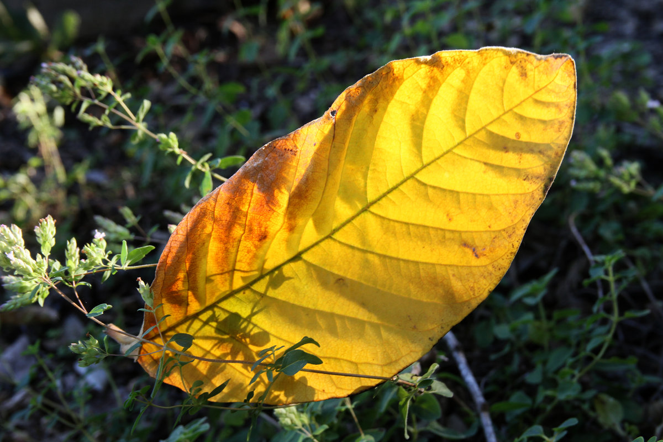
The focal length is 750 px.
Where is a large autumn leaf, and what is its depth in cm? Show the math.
Position in the image: (368, 223)
Opposite edges: (149, 372), (573, 70)
Span in the image = √((573 - 149)² + (372 - 70)²) = 521 px
True span ≈ 14.4 cm
Distance from the camera = focal length · true span / span in the image = 750 · 14.4 / 521 = 20.7 cm
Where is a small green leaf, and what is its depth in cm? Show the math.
Position in the image: (296, 361)
Opposite edges: (275, 363), (319, 358)
Span in the image = √((319 - 275)² + (363 - 358)²) = 44 px
True span ≈ 1.2 cm
Distance from the camera = focal length · true span / span in the image = 750 · 1.2 / 44 = 20.5 cm
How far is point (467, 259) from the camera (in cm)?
20.6
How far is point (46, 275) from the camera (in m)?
0.21
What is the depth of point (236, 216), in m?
0.21
